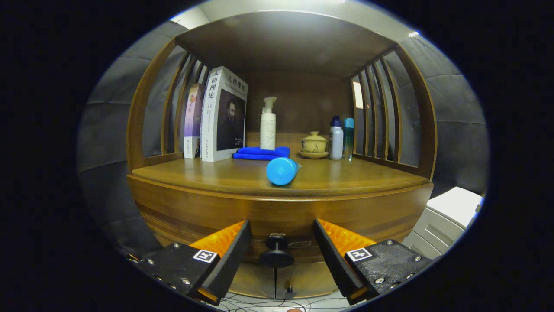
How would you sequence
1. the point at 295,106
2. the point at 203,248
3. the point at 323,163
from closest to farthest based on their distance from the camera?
the point at 203,248 → the point at 323,163 → the point at 295,106

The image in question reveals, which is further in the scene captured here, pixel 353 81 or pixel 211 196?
pixel 353 81

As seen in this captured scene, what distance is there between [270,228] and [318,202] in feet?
0.202

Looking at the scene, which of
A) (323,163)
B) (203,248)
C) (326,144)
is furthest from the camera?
(326,144)

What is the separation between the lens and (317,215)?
0.137m

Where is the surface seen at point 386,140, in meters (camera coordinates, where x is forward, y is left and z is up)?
(0.282, -0.268, 0.061)

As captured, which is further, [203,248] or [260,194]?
[260,194]

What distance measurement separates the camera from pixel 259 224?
0.139 metres

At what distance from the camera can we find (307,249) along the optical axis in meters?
0.144

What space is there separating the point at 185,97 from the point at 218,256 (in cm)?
40.3

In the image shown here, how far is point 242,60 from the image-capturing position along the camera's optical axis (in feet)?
1.133

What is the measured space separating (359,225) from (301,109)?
0.452 metres

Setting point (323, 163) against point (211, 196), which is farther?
point (323, 163)

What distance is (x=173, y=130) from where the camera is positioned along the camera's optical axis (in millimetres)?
271

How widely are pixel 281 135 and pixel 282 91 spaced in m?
0.192

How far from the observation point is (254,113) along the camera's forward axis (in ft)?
1.545

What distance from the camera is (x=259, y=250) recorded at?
143 millimetres

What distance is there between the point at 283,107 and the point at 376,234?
49.1 centimetres

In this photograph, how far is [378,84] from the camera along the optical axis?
0.863 ft

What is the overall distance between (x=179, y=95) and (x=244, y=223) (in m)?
0.368

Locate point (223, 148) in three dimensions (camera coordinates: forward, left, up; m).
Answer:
(0.322, 0.136, 0.037)

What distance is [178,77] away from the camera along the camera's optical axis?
0.215 metres

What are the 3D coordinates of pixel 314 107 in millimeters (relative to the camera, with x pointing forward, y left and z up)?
(470, -124, 226)
